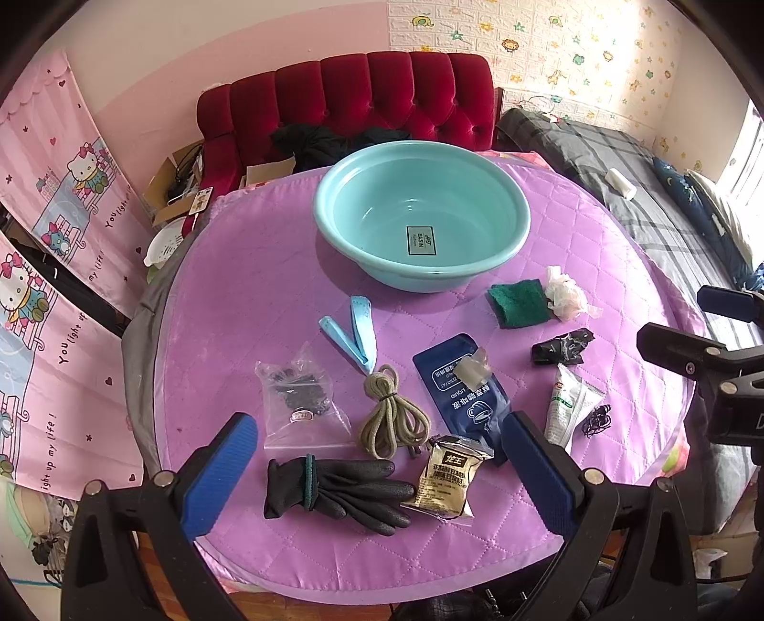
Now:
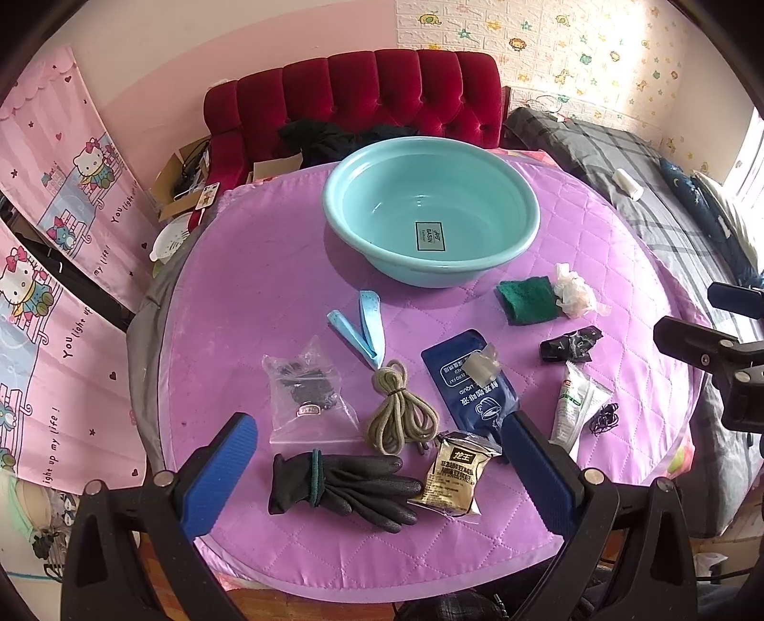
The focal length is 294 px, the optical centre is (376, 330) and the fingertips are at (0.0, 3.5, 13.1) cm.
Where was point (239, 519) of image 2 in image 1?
[236, 522]
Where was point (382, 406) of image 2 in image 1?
[374, 411]
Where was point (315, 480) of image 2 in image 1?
[309, 485]
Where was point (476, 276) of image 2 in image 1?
[466, 280]
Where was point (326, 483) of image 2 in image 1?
[319, 488]
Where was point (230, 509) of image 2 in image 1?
[227, 512]
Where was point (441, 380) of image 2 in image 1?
[433, 384]
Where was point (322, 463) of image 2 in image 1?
[315, 468]
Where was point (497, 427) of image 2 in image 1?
[489, 430]
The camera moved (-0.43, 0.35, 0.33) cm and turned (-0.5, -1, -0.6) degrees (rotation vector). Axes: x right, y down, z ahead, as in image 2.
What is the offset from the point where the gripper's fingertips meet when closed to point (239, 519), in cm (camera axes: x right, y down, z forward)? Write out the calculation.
Match in image 1: (236, 522)
Lens distortion: too large to triangulate
Depth ≈ 25.5 cm
Right of the camera ≈ -15.4 cm
Down from the camera ≈ 21.2 cm
Offset = (right, down, depth) - fingertips = (-15.4, 21.2, 25.5) - (0.0, 3.5, 13.1) = (-15.4, 17.7, 12.4) cm
Between the fingers? no
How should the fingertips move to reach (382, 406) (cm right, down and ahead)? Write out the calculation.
Match in image 1: (374, 411)
Lens distortion: small
Without the rotation = (374, 411) rotated by (0.5, 1, 0.6) degrees = (378, 408)
Parallax in x = 378 - 382 = -4 px, too small to triangulate
Depth ≈ 29.4 cm
Right of the camera = (x - centre x) × depth / focal length = (382 - 376) × 29.4 / 294 = 0.6 cm
Down from the camera = (y - centre y) × depth / focal length = (406 - 330) × 29.4 / 294 = 7.6 cm
Offset = (right, down, depth) - fingertips = (0.6, 7.6, 29.4) - (0.0, 3.5, 13.1) = (0.6, 4.1, 16.3) cm
Between the fingers? no
